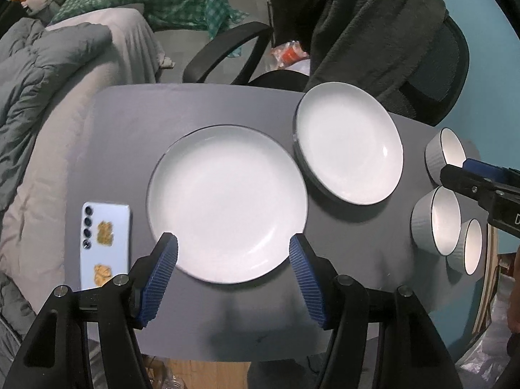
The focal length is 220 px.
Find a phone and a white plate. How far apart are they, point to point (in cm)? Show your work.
Phone: pixel (104, 222), depth ≈ 22.7 cm
White plate: pixel (224, 188), depth ≈ 24.4 cm
Gap across the image ≈ 14.9 cm
Depth gap = 24.4 − 22.7 = 1.7 cm
Distance = √(gap across the image² + depth gap²) = √(14.9² + 1.7²) = 15.0 cm
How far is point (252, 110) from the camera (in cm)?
28.1
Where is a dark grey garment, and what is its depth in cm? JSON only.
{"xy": [378, 24], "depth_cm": 30.8}
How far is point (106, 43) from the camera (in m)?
0.547
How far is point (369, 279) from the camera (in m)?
0.234
